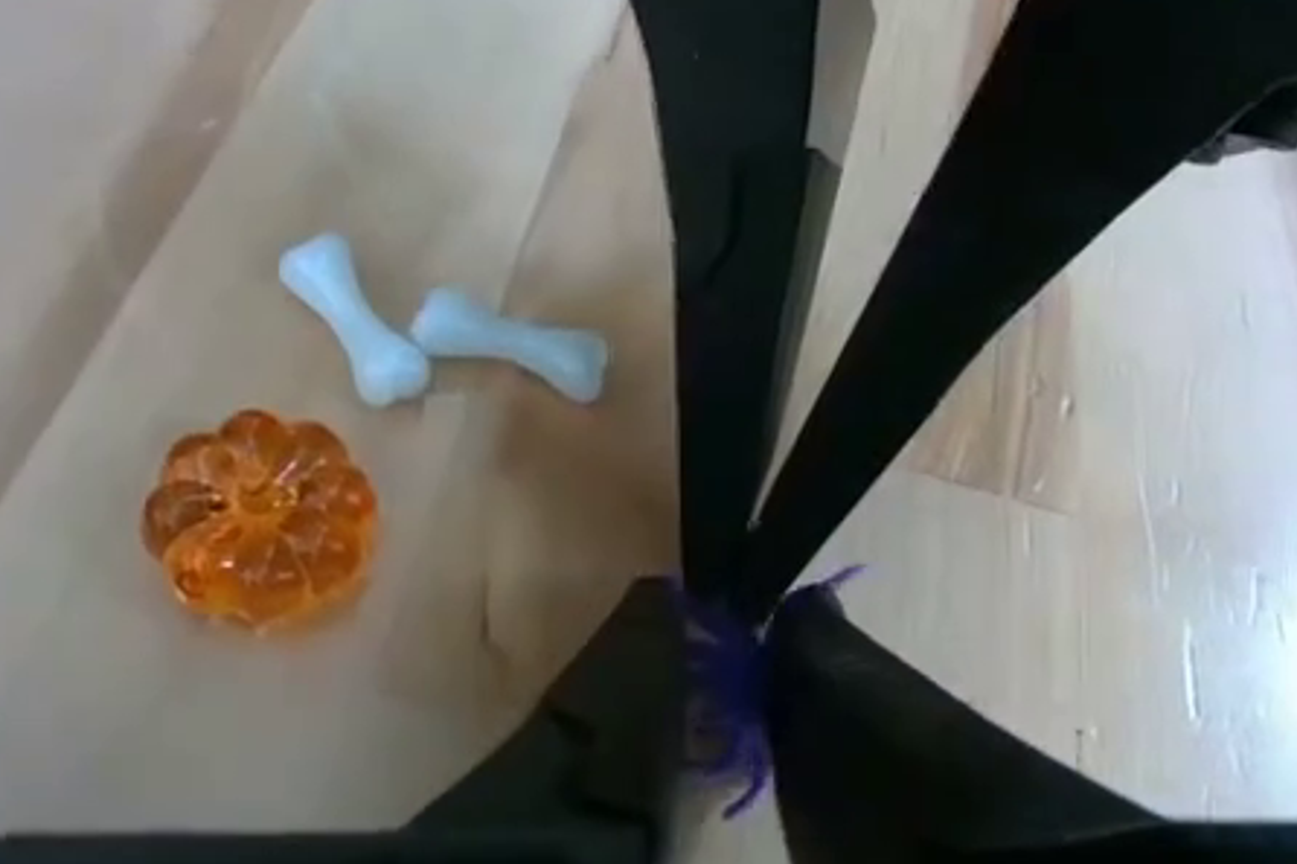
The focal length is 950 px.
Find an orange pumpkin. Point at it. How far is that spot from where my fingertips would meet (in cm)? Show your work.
Where the fingertips would meet: at (740, 639), depth ≈ 10.9 cm
Orange pumpkin: at (260, 525), depth ≈ 9.0 cm
Forward = object depth − fingertip depth = 9.0 − 10.9 = -1.9 cm
Right of the fingertips ≈ -4.8 cm
Down from the fingertips ≈ -1.4 cm
Distance = √(forward² + right² + down²) = √((-1.9)² + (-4.8)² + (-1.4)²) = 5.3 cm
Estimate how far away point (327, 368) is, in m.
0.103
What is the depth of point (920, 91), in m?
0.153
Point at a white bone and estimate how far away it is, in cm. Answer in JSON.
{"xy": [388, 365], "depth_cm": 10.3}
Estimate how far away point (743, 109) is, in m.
0.080
